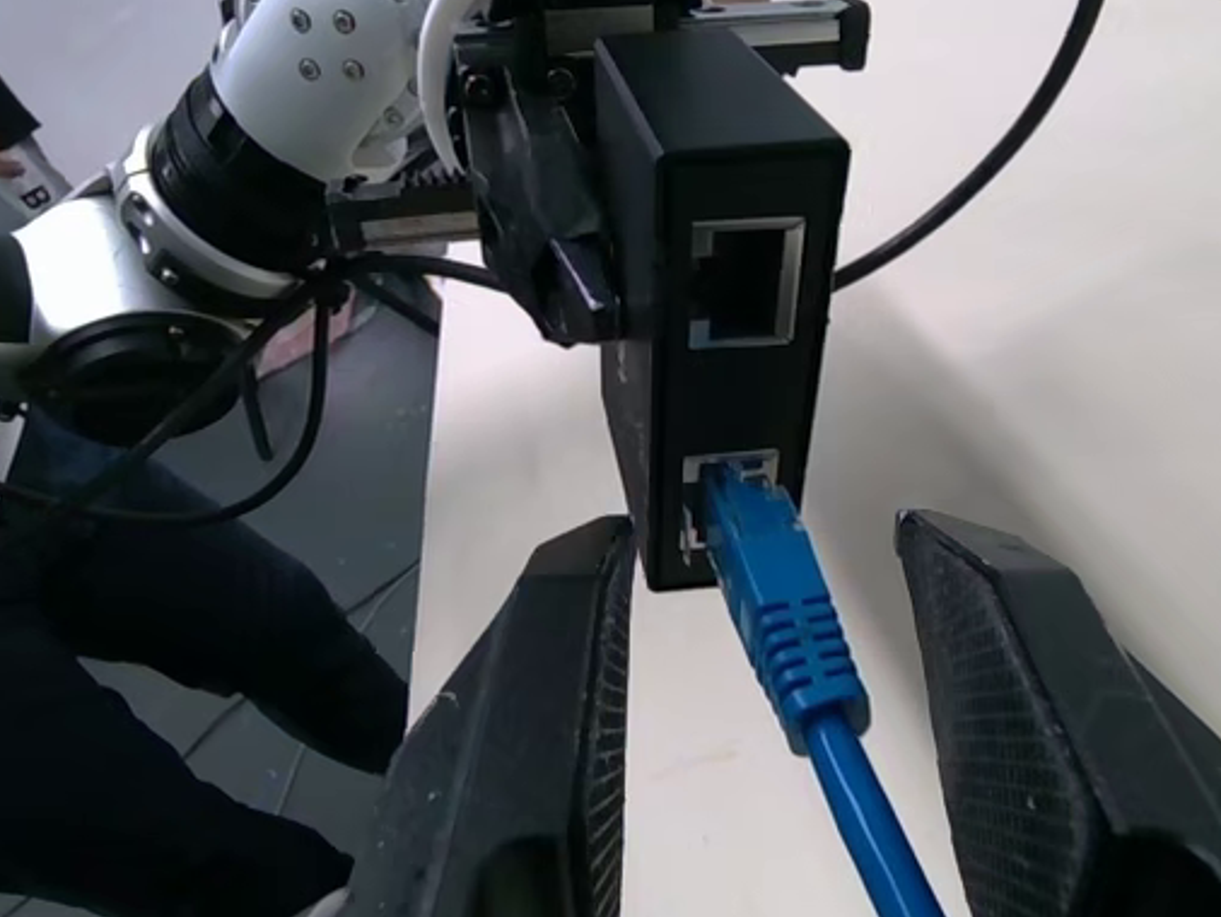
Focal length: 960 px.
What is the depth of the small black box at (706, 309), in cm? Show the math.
True span ≈ 2.4 cm
Edge pixels: (626, 312), (826, 306)
Span in pixels = √((826 - 626)² + (312 - 306)²) = 200 px
Distance from the camera = focal length · true span / span in pixels = 960 · 2.4 / 200 = 11.5 cm
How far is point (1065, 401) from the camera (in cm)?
27.3
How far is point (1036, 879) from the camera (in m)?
0.065
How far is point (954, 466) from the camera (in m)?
0.273
